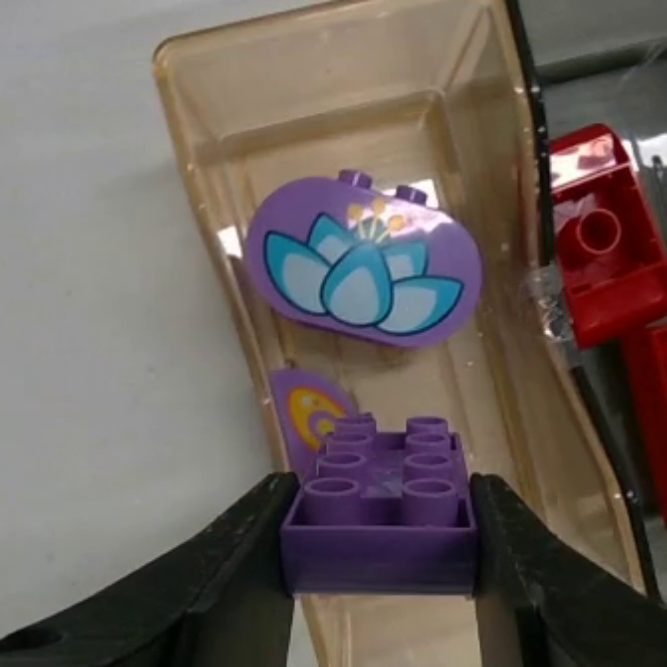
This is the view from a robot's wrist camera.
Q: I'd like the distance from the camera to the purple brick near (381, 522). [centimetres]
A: The depth is 13 centimetres.
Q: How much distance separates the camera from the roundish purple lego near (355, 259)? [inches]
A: Around 8 inches.
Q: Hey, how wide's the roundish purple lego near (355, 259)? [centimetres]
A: roughly 4 centimetres
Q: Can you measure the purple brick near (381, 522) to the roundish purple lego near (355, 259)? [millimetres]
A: 96 millimetres
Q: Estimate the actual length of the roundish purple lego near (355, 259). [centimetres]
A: Looks like 6 centimetres.
